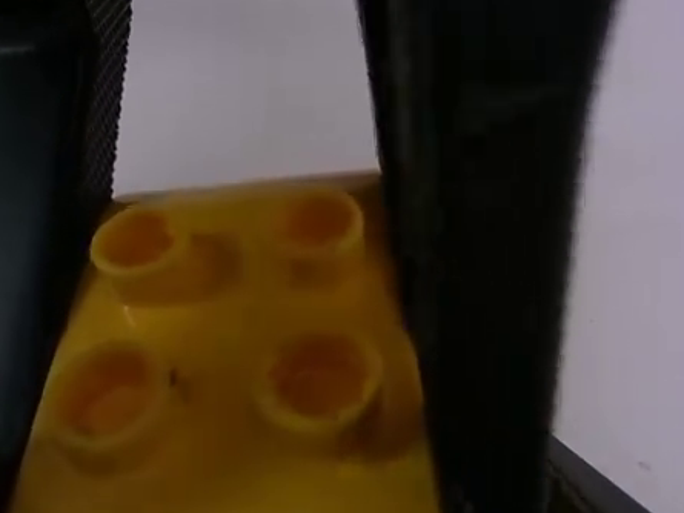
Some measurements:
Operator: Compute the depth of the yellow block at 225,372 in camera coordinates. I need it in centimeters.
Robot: Around 5.9 centimeters.
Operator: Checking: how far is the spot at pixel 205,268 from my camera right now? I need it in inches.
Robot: 2.5 inches, roughly.
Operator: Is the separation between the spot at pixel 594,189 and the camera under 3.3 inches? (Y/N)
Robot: N
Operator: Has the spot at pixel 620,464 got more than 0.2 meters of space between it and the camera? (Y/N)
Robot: N
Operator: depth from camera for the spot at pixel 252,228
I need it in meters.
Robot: 0.068 meters from the camera.
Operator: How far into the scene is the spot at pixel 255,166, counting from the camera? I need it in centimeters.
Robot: Somewhere near 15.9 centimeters.
